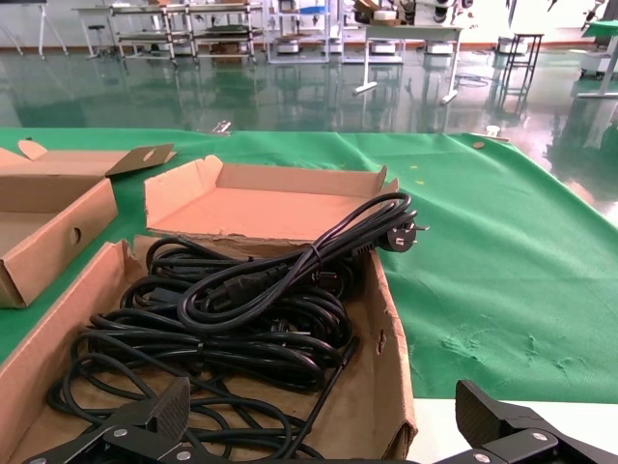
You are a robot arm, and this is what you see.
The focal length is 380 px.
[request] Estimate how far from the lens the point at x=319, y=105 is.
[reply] 130.4in
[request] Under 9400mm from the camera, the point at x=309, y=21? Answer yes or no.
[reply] Yes
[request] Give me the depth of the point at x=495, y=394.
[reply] 10.7in
